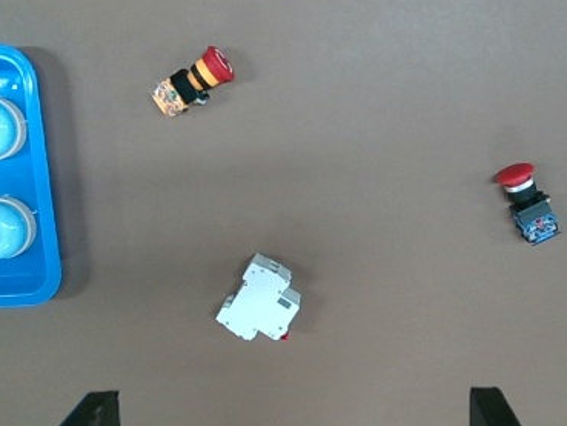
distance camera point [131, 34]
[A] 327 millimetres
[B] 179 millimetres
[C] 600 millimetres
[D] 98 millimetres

[C] 600 millimetres

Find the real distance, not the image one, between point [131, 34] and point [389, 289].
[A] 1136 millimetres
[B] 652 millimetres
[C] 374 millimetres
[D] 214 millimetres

[C] 374 millimetres

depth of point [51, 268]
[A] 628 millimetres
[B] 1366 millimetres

[A] 628 millimetres

